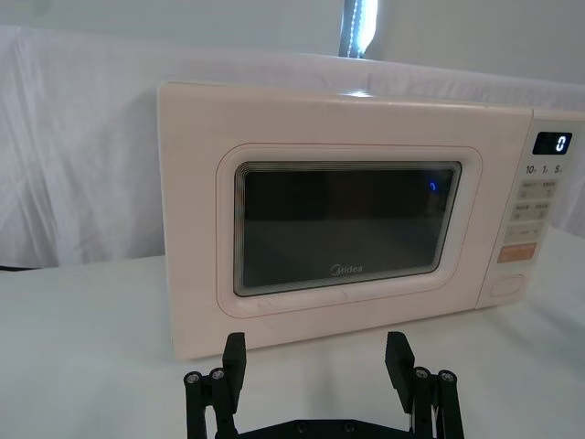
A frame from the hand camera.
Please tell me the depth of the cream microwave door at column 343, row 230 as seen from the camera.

0.339 m

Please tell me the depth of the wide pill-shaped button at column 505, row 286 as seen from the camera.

0.447 m

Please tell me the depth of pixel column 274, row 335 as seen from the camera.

0.349 m

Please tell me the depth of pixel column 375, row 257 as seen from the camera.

0.366 m

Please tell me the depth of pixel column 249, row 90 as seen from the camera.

0.263 m

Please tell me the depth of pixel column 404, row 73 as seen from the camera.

0.686 m

